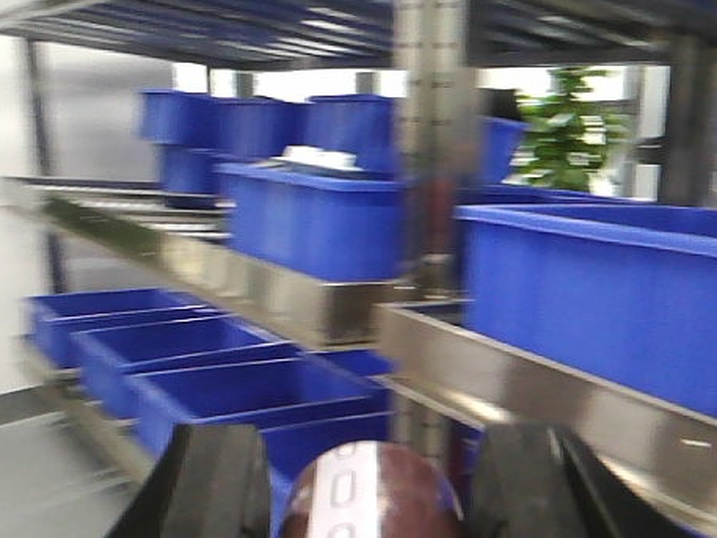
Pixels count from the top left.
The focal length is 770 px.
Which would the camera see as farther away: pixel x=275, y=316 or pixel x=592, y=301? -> I'd go with pixel x=275, y=316.
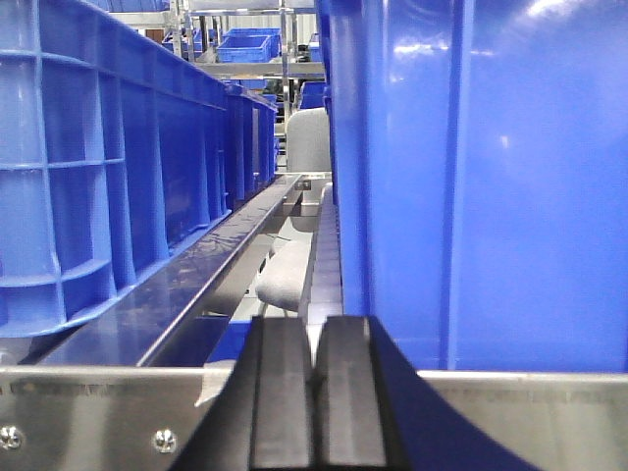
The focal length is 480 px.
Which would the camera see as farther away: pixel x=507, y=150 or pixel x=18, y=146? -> I'd go with pixel x=18, y=146.
